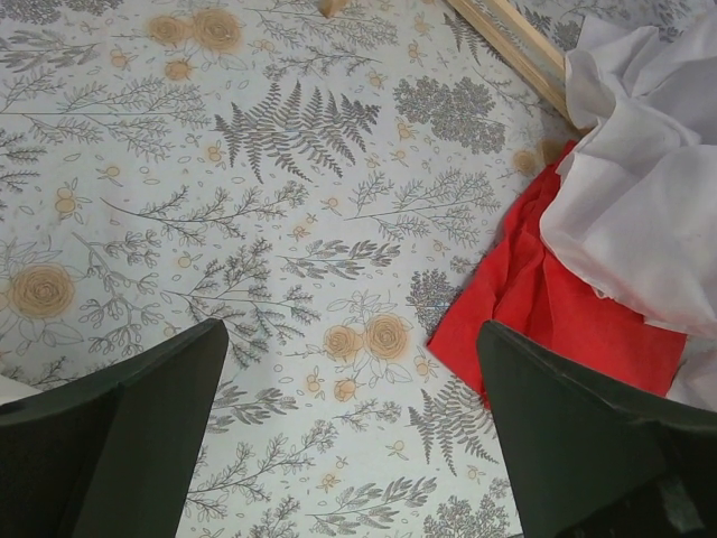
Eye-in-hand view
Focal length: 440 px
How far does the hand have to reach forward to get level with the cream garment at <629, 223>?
231 millimetres from the fingertips.

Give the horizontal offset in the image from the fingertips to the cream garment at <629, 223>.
Around 270 millimetres to the right.

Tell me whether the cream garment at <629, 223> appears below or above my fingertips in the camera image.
In the camera image, the cream garment at <629, 223> is above the fingertips.

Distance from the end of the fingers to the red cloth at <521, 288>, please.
303 millimetres from the fingertips.

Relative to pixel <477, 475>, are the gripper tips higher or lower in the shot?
The gripper tips are higher in the shot.

